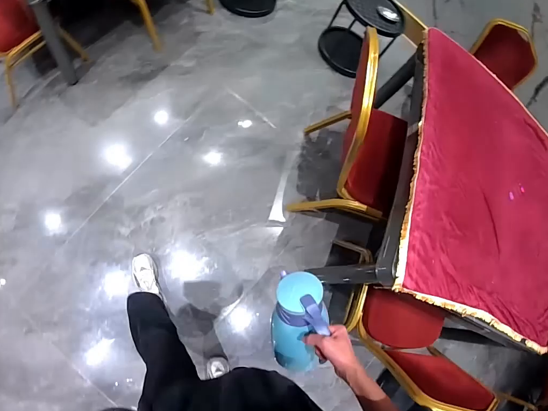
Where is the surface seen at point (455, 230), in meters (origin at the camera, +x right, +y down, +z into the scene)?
(0.536, 0.066, 0.858)

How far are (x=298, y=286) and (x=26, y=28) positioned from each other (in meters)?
1.41

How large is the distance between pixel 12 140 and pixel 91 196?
52.4cm

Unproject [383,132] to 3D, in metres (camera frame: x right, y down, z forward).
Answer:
(0.427, -0.273, 1.199)

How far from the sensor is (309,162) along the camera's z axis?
1599 mm

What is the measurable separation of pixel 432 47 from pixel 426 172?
1.669 ft

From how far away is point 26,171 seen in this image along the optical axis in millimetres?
1189

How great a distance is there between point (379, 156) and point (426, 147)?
0.30 meters

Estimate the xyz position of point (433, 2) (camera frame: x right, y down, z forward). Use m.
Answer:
(0.989, -1.123, 1.476)

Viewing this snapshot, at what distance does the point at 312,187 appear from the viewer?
5.163 ft

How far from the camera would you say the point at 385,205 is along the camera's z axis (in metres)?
1.26

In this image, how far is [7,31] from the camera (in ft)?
2.98

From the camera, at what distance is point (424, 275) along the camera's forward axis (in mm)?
798

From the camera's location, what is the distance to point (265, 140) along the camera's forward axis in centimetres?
155.1

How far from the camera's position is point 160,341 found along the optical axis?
2.696ft

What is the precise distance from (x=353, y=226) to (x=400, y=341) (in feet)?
1.95

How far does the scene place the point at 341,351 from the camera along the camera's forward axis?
1.764 ft
